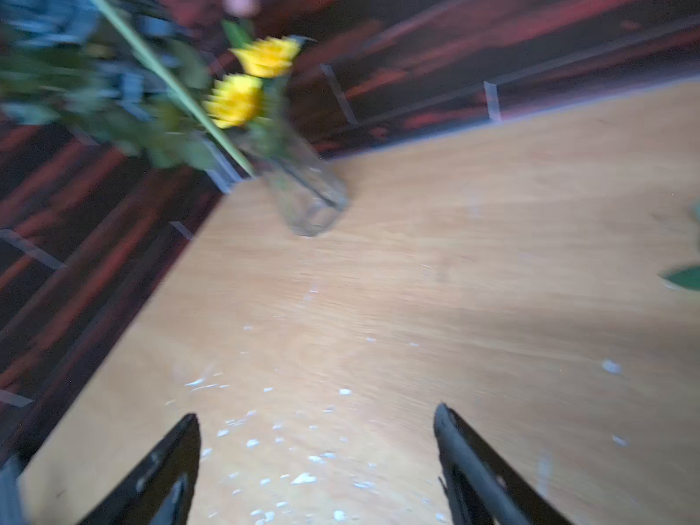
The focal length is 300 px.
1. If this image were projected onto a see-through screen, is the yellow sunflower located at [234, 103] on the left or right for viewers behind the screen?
right
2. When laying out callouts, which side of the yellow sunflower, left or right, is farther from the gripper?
left
